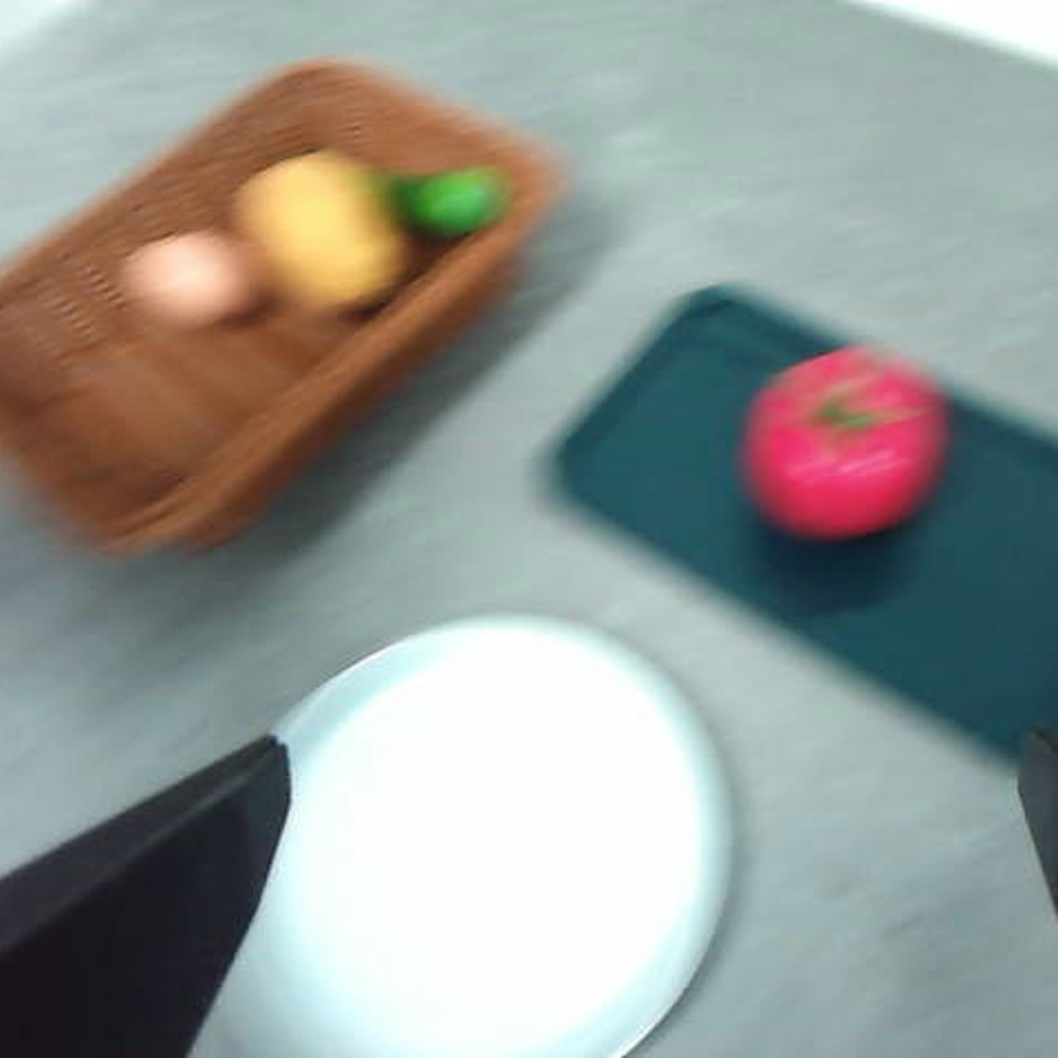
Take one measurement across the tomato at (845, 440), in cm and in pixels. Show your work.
Physical size ≈ 8.2 cm
Edge pixels: (845, 349), (845, 538)
Apparent size = 538 − 349 = 189 px
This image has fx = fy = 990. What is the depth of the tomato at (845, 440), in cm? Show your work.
Distance from the camera = focal length × physical size ÷ apparent size = 990 × 8.2 ÷ 189 = 43.0 cm
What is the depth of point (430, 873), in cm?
38.8
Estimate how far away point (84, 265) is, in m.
0.52
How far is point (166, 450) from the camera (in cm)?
50.4
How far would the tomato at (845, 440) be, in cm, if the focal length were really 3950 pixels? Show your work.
Distance from the camera = focal length × physical size ÷ apparent size = 3950 × 8.2 ÷ 189 = 171.4 cm
